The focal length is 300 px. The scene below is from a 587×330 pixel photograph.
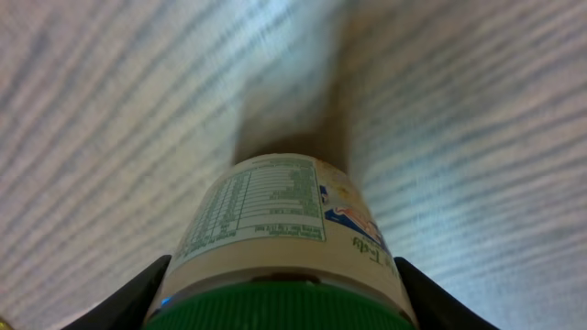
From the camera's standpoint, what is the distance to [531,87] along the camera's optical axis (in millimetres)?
105

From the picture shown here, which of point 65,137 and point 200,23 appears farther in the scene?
point 65,137

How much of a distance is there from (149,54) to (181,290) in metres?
0.095

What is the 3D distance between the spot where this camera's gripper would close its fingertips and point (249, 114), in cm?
6.4

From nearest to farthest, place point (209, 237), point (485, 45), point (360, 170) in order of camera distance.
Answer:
point (209, 237) < point (485, 45) < point (360, 170)

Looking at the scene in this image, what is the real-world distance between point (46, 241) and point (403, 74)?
0.211 metres

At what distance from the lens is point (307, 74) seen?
0.372 ft

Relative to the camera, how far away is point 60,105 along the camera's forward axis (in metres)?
0.132

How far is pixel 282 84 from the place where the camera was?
0.381 ft

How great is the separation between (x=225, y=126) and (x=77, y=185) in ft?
0.293

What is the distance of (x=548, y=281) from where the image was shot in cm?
13.9

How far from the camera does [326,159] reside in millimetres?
127

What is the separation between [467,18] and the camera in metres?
0.099

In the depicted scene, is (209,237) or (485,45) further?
(485,45)

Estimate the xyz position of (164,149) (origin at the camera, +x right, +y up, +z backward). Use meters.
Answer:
(-0.058, 0.006, -0.136)

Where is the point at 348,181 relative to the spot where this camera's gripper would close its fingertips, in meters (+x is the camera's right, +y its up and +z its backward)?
(0.021, 0.028, -0.012)

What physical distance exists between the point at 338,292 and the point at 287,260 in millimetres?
12

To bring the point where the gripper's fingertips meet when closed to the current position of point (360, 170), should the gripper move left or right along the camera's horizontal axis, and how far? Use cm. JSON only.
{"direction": "right", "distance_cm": 3.0}

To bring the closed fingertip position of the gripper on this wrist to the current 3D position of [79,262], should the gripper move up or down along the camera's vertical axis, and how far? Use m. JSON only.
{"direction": "down", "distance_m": 0.025}

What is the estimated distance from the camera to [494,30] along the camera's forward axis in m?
0.099

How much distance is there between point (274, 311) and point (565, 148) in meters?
0.127

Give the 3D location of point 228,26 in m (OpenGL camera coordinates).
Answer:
(-0.023, 0.051, -0.109)

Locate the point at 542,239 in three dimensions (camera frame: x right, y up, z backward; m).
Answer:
(0.111, -0.034, -0.130)

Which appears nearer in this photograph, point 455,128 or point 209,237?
point 209,237

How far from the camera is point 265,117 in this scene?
0.123 meters

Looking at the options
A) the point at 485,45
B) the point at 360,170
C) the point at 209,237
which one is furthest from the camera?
the point at 360,170
